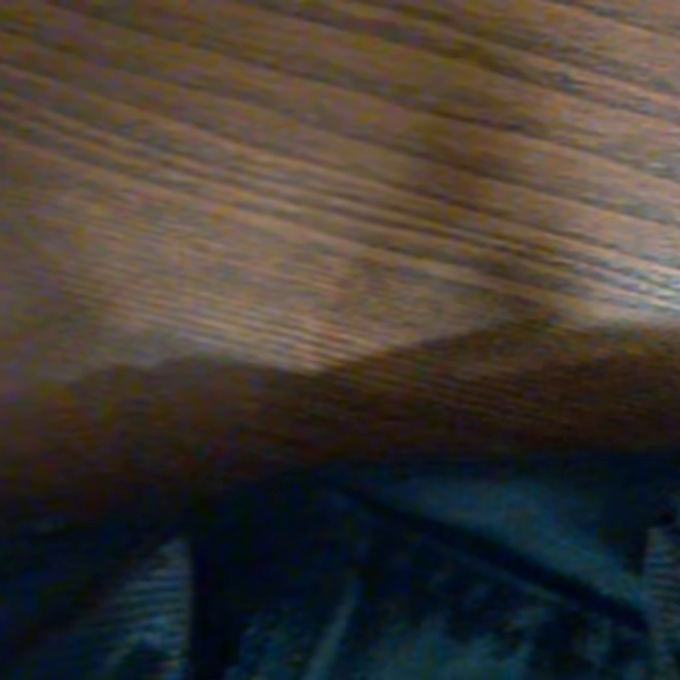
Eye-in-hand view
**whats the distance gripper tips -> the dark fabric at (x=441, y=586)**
0.7 cm from the fingertips.

